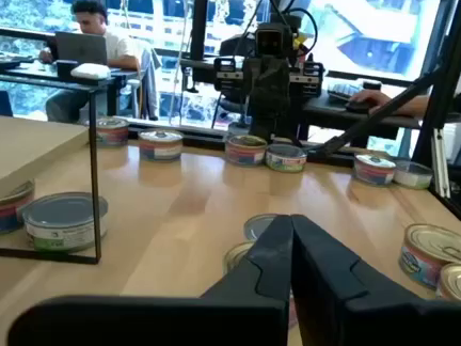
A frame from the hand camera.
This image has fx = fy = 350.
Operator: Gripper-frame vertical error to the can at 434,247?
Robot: down: 0.165 m
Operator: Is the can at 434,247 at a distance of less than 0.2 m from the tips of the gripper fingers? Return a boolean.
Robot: false
